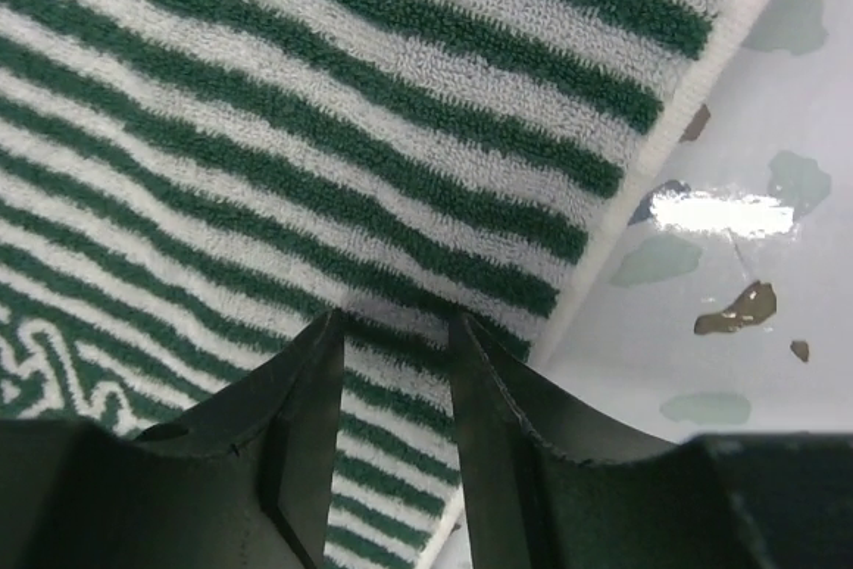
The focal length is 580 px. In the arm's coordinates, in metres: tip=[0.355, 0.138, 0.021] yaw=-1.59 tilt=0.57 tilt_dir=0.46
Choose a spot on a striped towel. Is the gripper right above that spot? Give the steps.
Striped towel: pixel (219, 118)
Where the gripper would land: (400, 315)
Gap right in the picture ≈ -0.046 m
Gap up in the picture ≈ 0.050 m
Picture right, in the arm's axes = (cos(yaw), sin(yaw)) = (cos(-1.59), sin(-1.59)) = (-0.019, -1.000)
Picture up, in the arm's axes = (-sin(yaw), cos(yaw)) = (1.000, -0.019)
Move = gap right · picture right + gap up · picture up = -0.046 · (-0.019, -1.000) + 0.050 · (1.000, -0.019) = (0.051, 0.045) m
New position = tip + move = (0.355, 0.138) + (0.051, 0.045) = (0.406, 0.183) m
Length of the move = √(0.051² + 0.045²) = 0.068 m
Lined up (within 0.02 m)? 0.068 ≥ 0.02, so no
